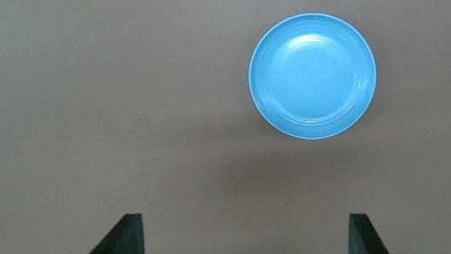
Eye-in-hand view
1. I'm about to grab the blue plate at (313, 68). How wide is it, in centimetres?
19.6
